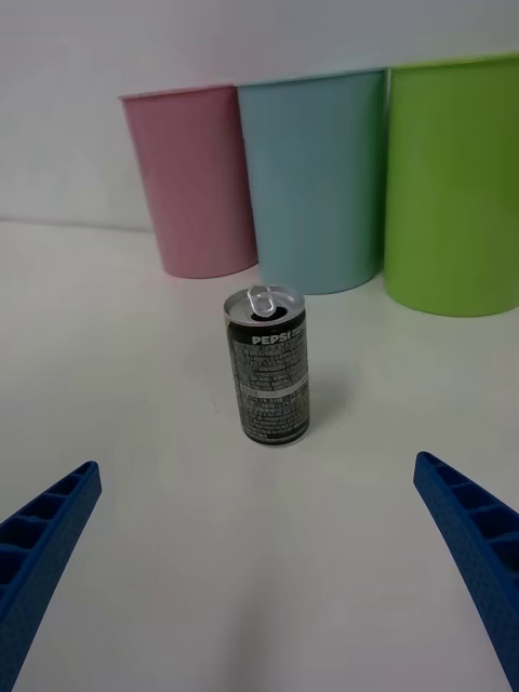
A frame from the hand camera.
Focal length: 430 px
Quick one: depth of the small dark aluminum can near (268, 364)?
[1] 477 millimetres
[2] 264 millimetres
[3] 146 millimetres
[2] 264 millimetres
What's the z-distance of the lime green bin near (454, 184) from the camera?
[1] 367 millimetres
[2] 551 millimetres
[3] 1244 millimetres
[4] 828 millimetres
[1] 367 millimetres
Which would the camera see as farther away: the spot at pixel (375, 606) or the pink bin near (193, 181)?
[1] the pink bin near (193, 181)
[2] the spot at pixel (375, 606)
[1] the pink bin near (193, 181)
